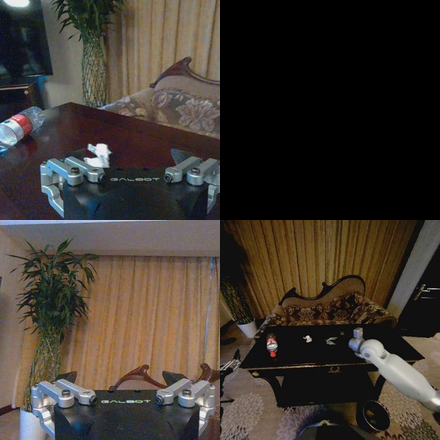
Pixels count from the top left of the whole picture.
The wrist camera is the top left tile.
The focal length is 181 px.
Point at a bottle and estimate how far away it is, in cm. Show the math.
Position in the image: (6, 131)
Opposite edges: (0, 123), (13, 146)
Apparent size = sqrt((13 - 0)^2 + (146 - 123)^2) = 26 px
Physical size ≈ 6.3 cm
Depth = focal length * physical size / apparent size = 181 * 6.3 / 26 = 43.9 cm
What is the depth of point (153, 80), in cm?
237.6
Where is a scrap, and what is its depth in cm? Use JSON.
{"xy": [97, 154], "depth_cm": 34.5}
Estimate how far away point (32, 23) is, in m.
2.013
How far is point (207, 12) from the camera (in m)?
1.767
